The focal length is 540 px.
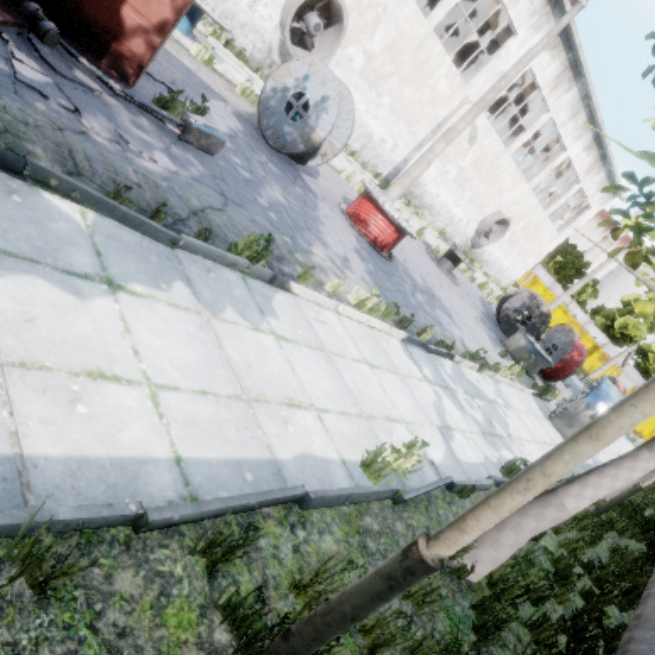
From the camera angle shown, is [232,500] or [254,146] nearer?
[232,500]

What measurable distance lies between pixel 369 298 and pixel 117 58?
16.1 feet

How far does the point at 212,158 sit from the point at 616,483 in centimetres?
727

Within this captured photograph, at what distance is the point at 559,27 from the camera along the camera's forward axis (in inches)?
685

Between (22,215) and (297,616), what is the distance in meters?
3.47

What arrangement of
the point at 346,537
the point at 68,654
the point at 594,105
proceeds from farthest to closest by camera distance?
the point at 594,105 → the point at 346,537 → the point at 68,654

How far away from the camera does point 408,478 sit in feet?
19.5

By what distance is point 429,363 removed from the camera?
9957 millimetres

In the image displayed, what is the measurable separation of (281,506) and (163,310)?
1956mm

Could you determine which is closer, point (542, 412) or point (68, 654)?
point (68, 654)

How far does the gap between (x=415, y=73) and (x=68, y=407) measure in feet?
72.0

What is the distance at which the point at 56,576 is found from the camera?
7.55ft

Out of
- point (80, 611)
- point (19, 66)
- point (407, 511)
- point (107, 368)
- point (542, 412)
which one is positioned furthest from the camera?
point (542, 412)

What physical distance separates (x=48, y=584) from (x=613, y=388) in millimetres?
15997

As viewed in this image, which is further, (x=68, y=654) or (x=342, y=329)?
(x=342, y=329)

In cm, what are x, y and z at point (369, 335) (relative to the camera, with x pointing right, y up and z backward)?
(68, -17, -854)

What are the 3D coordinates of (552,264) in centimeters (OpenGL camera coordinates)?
(2598, 696, -6222)

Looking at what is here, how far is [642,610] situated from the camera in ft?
17.5

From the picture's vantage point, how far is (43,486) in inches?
108

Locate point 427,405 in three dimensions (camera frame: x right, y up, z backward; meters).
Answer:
(1.56, -1.23, -8.27)

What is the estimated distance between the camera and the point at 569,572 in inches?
271

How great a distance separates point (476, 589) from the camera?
5280 mm

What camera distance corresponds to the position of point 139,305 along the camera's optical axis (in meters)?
4.49
